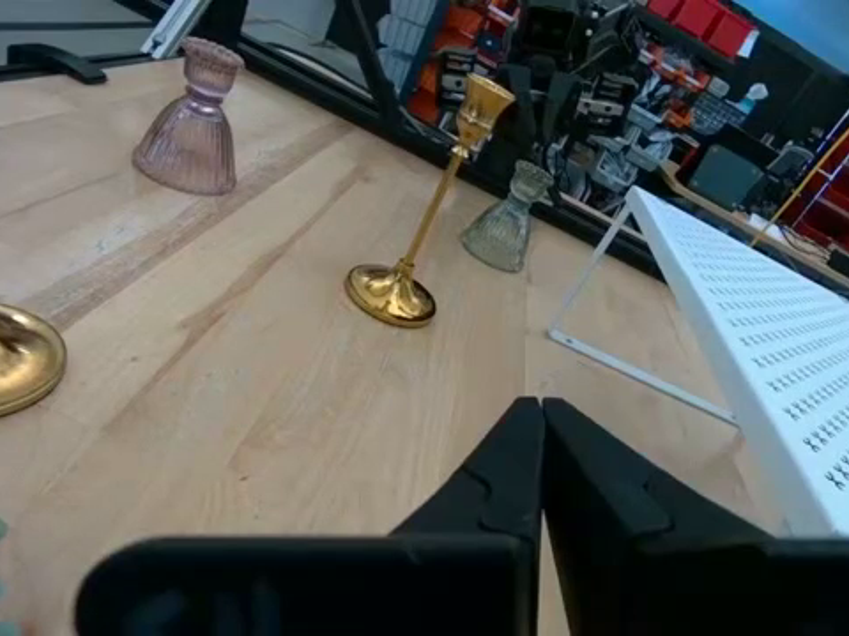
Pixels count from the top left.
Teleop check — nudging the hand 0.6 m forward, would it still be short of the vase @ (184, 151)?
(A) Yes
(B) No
B

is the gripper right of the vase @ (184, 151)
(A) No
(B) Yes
B

